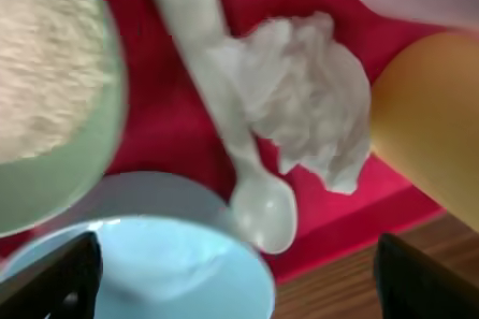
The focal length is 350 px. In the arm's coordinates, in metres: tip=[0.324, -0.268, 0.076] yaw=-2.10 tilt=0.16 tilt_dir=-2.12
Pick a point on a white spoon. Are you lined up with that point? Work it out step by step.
White spoon: pixel (220, 115)
Where the gripper would land: (214, 133)
Gap right in the image ≈ 0.003 m
Gap up in the image ≈ 0.009 m
Image right, in the arm's axes = (cos(yaw), sin(yaw)) = (cos(-2.10), sin(-2.10)) = (-0.505, -0.863)
Image up, in the arm's axes = (-sin(yaw), cos(yaw)) = (0.863, -0.505)
Move = gap right × image right + gap up × image up = 0.003 × (-0.505, -0.863) + 0.009 × (0.863, -0.505) = (0.006, -0.007) m
New position = tip + move = (0.324, -0.268) + (0.006, -0.007) = (0.330, -0.275) m
Distance to move = √(0.006² + (-0.007)²) = 0.009 m
Lined up (within 0.02 m)? 0.009 < 0.02, so yes
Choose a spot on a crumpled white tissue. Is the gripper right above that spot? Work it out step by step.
Crumpled white tissue: pixel (310, 105)
Where the gripper would land: (214, 133)
Gap right in the image ≈ 0.033 m
Gap up in the image ≈ 0.023 m
Image right, in the arm's axes = (cos(yaw), sin(yaw)) = (cos(-2.10), sin(-2.10)) = (-0.505, -0.863)
Image up, in the arm's axes = (-sin(yaw), cos(yaw)) = (0.863, -0.505)
Move = gap right × image right + gap up × image up = 0.033 × (-0.505, -0.863) + 0.023 × (0.863, -0.505) = (0.003, -0.040) m
New position = tip + move = (0.324, -0.268) + (0.003, -0.040) = (0.327, -0.308) m
Distance to move = √(0.003² + (-0.040)²) = 0.040 m
Lined up (within 0.02 m)? 0.040 ≥ 0.02, so no
